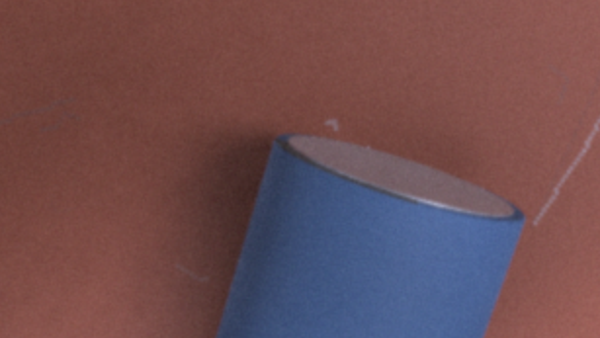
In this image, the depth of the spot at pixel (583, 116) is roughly 13.3 cm.
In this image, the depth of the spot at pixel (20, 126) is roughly 13.2 cm.
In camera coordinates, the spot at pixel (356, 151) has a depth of 12.5 cm.
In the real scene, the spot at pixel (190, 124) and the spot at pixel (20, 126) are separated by 2.4 cm, point to point.
